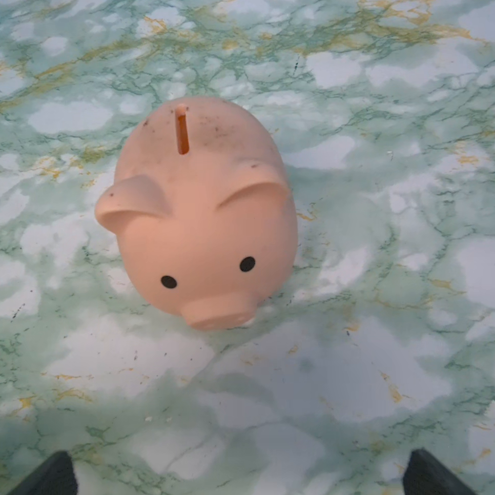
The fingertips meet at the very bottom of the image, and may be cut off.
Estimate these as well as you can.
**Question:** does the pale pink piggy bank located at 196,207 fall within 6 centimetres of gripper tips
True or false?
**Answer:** False

